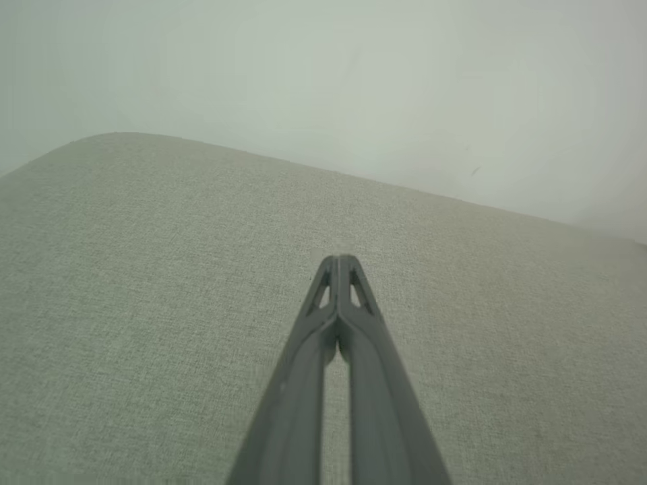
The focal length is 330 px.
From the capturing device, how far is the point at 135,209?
0.992ft

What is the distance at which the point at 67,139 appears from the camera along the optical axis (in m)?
0.64

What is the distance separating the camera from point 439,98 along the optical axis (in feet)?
1.82

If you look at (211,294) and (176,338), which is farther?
(211,294)

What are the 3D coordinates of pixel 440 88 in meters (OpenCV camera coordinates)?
(0.197, -0.259, 0.549)

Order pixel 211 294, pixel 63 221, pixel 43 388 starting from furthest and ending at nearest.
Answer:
pixel 63 221
pixel 211 294
pixel 43 388

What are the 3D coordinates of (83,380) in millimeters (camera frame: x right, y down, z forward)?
(-134, 77, 178)

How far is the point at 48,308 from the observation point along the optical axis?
0.21 metres

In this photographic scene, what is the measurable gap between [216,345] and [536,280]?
12.23 inches

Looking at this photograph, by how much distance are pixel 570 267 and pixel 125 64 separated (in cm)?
73.3

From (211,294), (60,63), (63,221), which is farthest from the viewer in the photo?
(60,63)

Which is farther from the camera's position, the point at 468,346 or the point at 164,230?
the point at 164,230

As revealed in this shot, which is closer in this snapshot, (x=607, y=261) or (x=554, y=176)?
(x=607, y=261)

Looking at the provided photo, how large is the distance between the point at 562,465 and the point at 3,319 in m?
0.36

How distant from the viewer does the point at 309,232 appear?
317 millimetres

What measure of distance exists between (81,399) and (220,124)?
53.1 centimetres

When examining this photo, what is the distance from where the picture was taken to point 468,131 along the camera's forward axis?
580 mm

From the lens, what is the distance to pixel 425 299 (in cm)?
27.2

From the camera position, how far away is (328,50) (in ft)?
1.75

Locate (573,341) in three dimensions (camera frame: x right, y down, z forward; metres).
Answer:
(0.215, 0.085, 0.264)

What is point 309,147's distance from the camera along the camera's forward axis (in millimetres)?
618

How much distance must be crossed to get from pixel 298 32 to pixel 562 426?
590mm

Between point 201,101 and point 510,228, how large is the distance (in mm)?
541
